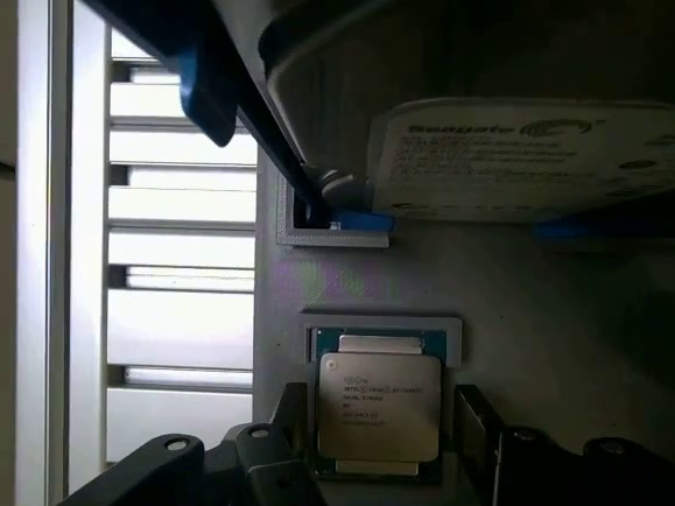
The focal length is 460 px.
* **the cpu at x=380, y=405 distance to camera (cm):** 15.2
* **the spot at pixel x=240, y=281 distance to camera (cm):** 17.6
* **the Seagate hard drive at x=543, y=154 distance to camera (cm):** 6.5
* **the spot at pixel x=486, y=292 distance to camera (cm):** 16.5
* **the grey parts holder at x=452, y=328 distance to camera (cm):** 15.5
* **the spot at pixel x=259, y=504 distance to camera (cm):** 7.5
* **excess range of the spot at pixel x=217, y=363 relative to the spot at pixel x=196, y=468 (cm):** 8.2
